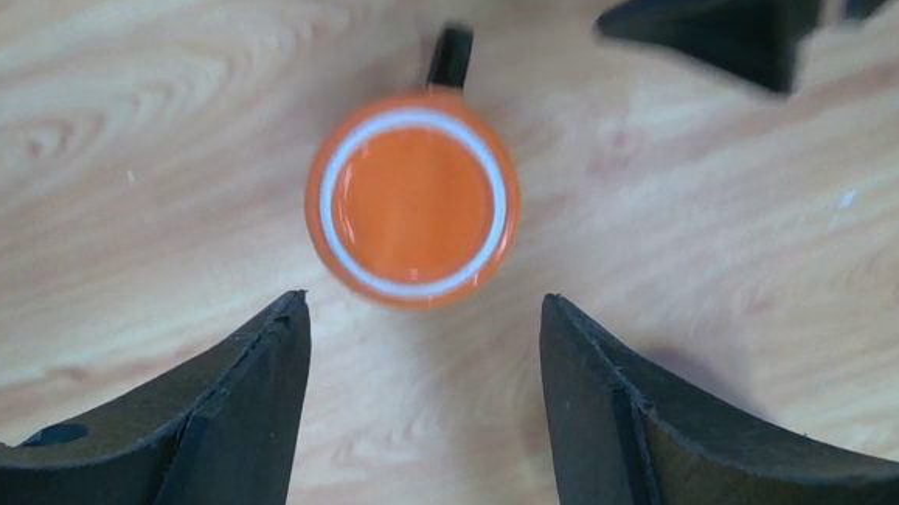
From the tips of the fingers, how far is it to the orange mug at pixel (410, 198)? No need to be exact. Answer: About 11 cm
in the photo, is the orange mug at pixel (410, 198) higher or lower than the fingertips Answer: Higher
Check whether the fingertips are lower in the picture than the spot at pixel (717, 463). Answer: No
